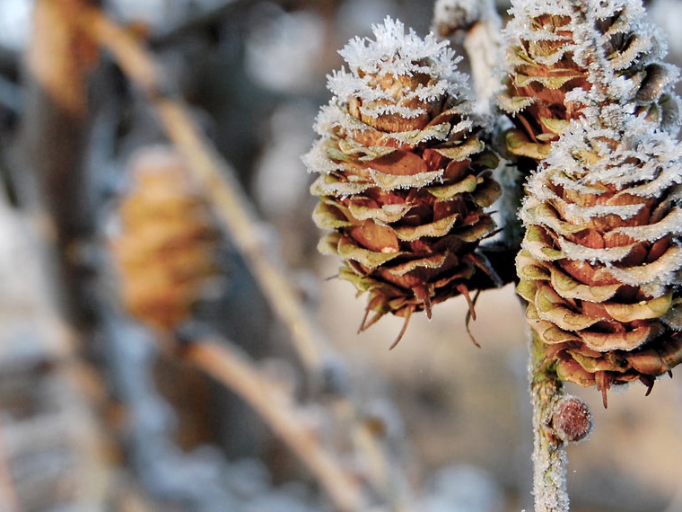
Q1. What margin of depth does the frost-covered twig at pixel [251, 245] have over point [474, 258]?
A1. Approx. 0.063m

Q2. How far away does point [651, 72] sit from the point where this was shot?
A2. Approx. 0.100m

Q3. What's the depth to point [631, 249]?
A3. Approx. 0.097m

Q4. How far is the frost-covered twig at pixel [251, 245] from point [359, 193]?
A4. Approx. 0.063m

Q5. distance point [474, 258] and point [651, 72]
A5. Approx. 0.021m

Q6. What's the camera's distance to point [359, 193]?
A6. Approx. 0.106m

